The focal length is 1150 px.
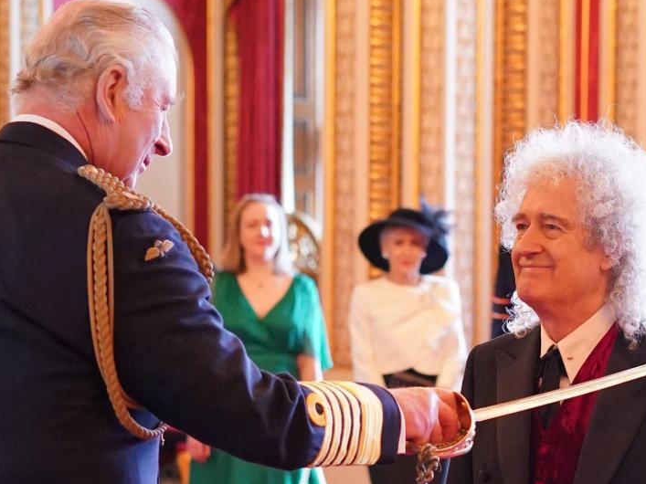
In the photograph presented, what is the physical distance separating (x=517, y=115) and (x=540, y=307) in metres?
4.26

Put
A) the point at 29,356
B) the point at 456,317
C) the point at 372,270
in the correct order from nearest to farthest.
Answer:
1. the point at 29,356
2. the point at 456,317
3. the point at 372,270

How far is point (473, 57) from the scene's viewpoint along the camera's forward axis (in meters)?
6.41

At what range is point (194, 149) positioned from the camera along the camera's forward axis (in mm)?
7655

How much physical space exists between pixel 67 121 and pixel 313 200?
557 centimetres

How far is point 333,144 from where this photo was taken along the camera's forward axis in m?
6.67

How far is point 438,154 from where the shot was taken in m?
6.41

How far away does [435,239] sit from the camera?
561 centimetres

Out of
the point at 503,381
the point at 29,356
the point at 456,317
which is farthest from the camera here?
the point at 456,317

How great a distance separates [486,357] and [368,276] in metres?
3.98

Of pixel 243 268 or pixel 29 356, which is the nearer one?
pixel 29 356

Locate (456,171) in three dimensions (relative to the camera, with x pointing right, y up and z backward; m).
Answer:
(0.75, 0.40, -6.42)

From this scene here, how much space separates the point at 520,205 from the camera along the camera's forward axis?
2482 mm

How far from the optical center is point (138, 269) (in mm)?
1890

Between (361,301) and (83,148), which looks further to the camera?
(361,301)

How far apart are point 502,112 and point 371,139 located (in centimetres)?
76

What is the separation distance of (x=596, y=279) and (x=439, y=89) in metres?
4.13

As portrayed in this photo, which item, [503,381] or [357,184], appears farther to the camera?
[357,184]

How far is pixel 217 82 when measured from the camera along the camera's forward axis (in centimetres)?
764

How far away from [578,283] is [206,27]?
5678 millimetres

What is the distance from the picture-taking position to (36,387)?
188 centimetres

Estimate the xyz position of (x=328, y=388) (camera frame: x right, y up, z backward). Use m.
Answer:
(0.01, -0.27, -2.11)

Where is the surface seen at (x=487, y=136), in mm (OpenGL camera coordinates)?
(923, 593, -6428)
